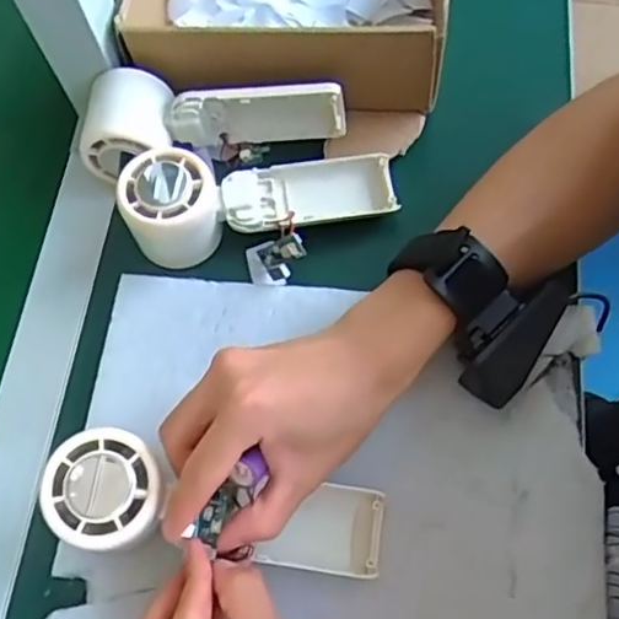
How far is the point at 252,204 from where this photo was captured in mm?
431

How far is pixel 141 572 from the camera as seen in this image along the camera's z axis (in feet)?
1.19

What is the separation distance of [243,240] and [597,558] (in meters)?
0.27

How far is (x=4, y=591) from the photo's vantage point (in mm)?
367

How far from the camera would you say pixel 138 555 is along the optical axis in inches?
14.44

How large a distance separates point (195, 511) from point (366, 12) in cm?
37.3

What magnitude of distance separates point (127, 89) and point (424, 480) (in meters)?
0.31

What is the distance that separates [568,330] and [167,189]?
11.02 inches

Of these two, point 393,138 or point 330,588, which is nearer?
point 330,588

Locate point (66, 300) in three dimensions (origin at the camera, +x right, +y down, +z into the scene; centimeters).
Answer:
(-15.5, -0.6, 44.7)

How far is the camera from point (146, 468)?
13.17 inches

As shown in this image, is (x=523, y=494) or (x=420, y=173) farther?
(x=420, y=173)

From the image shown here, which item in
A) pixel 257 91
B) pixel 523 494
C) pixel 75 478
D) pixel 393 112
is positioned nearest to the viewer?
pixel 75 478

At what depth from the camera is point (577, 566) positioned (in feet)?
1.14

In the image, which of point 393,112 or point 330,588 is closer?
point 330,588

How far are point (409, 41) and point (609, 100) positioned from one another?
0.390 feet

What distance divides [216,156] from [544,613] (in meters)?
0.34

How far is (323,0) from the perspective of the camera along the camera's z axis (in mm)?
506

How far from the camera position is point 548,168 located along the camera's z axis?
382mm

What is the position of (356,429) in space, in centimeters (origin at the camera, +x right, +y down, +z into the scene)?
(2.2, 5.6, 32.9)

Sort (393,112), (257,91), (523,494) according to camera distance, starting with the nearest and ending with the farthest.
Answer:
(523,494) → (257,91) → (393,112)

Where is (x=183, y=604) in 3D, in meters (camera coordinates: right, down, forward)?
(-0.055, 0.129, 0.304)

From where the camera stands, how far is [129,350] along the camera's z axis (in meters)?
0.42
